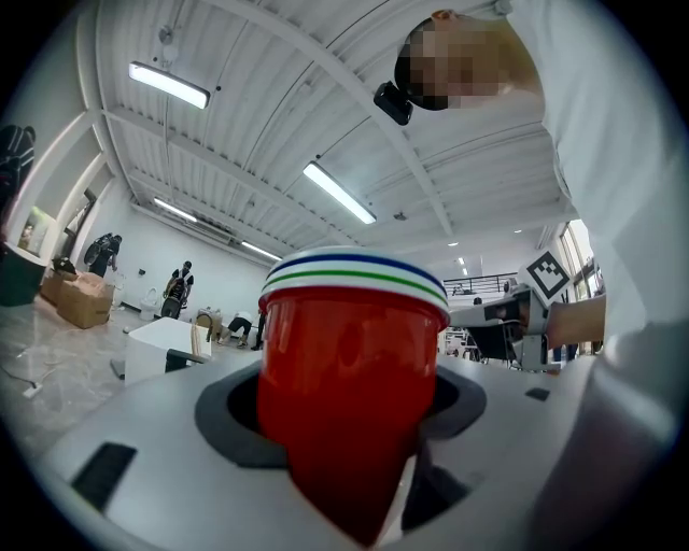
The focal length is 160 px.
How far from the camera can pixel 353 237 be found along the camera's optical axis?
11.166 feet

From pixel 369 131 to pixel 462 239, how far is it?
7.167 feet

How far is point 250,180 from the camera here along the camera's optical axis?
2.03m

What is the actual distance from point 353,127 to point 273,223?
257.1 centimetres

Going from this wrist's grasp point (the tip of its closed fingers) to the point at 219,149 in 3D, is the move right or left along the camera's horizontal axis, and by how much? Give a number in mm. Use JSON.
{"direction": "left", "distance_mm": 1730}

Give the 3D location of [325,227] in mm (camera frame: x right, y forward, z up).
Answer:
(-357, 3014, 855)

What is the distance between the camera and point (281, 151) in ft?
5.49

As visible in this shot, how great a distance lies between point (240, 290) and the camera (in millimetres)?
4136

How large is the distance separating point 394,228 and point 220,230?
414.3 cm

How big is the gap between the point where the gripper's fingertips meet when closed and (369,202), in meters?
2.54

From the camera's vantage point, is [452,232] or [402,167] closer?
[402,167]

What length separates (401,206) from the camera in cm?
230.1

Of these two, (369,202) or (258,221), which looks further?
(258,221)

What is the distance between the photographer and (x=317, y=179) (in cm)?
168.2

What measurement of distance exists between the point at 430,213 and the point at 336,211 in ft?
5.03

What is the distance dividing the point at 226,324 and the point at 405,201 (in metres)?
4.94

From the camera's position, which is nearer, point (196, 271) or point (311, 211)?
point (311, 211)

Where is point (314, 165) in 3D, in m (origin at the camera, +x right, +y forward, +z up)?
(-0.311, 1.526, 1.134)

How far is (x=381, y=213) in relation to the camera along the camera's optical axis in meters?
2.55

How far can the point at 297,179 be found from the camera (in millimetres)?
2104

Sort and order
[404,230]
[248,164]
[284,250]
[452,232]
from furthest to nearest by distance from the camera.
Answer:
[284,250] > [404,230] > [452,232] > [248,164]

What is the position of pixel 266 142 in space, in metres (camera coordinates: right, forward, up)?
(-0.942, 1.553, 1.574)

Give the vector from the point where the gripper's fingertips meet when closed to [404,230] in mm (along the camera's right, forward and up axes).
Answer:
(1096, 2764, 830)

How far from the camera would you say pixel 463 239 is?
236.6cm

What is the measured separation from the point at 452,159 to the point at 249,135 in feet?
7.81

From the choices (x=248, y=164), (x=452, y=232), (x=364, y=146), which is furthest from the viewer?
(x=452, y=232)
